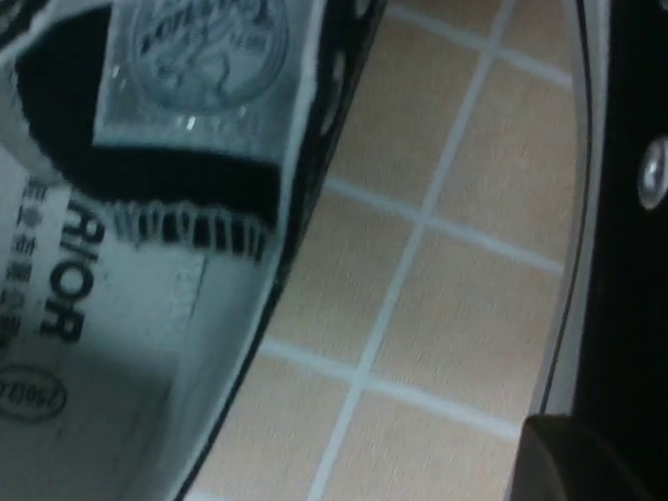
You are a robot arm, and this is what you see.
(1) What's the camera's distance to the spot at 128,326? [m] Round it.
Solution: about 0.18 m
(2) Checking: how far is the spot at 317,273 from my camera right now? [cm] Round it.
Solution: about 21 cm
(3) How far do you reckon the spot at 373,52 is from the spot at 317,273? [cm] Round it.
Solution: about 5 cm
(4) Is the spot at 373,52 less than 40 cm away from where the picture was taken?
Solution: yes
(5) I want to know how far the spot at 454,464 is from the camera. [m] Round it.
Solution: about 0.23 m
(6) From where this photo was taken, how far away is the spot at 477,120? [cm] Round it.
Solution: about 21 cm
